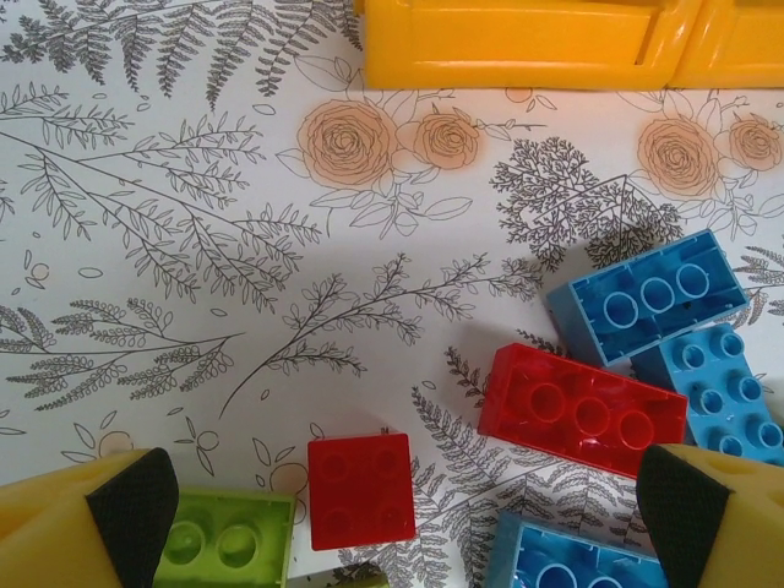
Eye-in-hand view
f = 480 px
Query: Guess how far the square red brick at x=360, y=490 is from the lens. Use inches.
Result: 5.6 inches or so.
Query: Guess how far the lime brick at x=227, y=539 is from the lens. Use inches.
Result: 5.7 inches or so.
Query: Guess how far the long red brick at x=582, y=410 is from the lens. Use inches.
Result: 6.3 inches or so.
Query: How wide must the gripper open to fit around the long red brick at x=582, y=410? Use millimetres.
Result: I'd say 31 millimetres.
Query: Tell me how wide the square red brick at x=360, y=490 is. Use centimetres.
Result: I'd estimate 3.1 centimetres.
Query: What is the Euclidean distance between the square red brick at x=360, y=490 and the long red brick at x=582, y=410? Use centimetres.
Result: Roughly 7.8 centimetres in a straight line.
